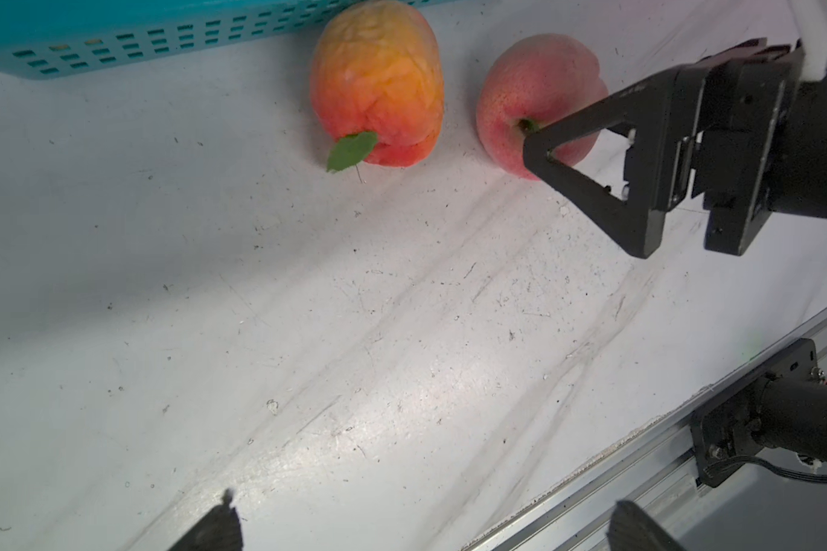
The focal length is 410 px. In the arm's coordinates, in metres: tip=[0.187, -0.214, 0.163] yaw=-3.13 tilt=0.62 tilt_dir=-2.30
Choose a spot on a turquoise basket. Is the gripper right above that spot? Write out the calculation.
Turquoise basket: at (48, 25)
Where the gripper would land: (299, 379)
Offset right in the picture ≈ -0.077 m
Offset up in the picture ≈ 0.111 m
Picture right, in the arm's axes = (cos(yaw), sin(yaw)) = (cos(-3.13), sin(-3.13)) = (-1.000, -0.012)
Picture up, in the arm's axes = (-sin(yaw), cos(yaw)) = (0.012, -1.000)
Move = offset right × picture right + offset up × picture up = -0.077 × (-1.000, -0.012) + 0.111 × (0.012, -1.000) = (0.078, -0.110) m
Goal = tip + move = (0.187, -0.214) + (0.078, -0.110) = (0.265, -0.324) m
Distance to move = √(0.078² + (-0.110)²) = 0.135 m
Lined up (within 0.02 m)? 0.135 ≥ 0.02, so no
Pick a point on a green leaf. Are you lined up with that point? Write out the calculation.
Green leaf: at (354, 145)
Where the gripper would land: (299, 379)
Offset right in the picture ≈ 0.021 m
Offset up in the picture ≈ 0.114 m
Picture right, in the arm's axes = (cos(yaw), sin(yaw)) = (cos(-3.13), sin(-3.13)) = (-1.000, -0.012)
Picture up, in the arm's axes = (-sin(yaw), cos(yaw)) = (0.012, -1.000)
Move = offset right × picture right + offset up × picture up = 0.021 × (-1.000, -0.012) + 0.114 × (0.012, -1.000) = (-0.020, -0.114) m
Goal = tip + move = (0.187, -0.214) + (-0.020, -0.114) = (0.167, -0.328) m
Distance to move = √((-0.020)² + (-0.114)²) = 0.116 m
Lined up (within 0.02 m)? 0.116 ≥ 0.02, so no
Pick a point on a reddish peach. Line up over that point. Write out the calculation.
Reddish peach: at (543, 80)
Where the gripper would land: (299, 379)
Offset right in the picture ≈ 0.111 m
Offset up in the picture ≈ 0.147 m
Picture right, in the arm's axes = (cos(yaw), sin(yaw)) = (cos(-3.13), sin(-3.13)) = (-1.000, -0.012)
Picture up, in the arm's axes = (-sin(yaw), cos(yaw)) = (0.012, -1.000)
Move = offset right × picture right + offset up × picture up = 0.111 × (-1.000, -0.012) + 0.147 × (0.012, -1.000) = (-0.109, -0.148) m
Goal = tip + move = (0.187, -0.214) + (-0.109, -0.148) = (0.078, -0.362) m
Distance to move = √((-0.109)² + (-0.148)²) = 0.184 m
Lined up to begin with (within 0.02 m)? 0.184 ≥ 0.02, so no
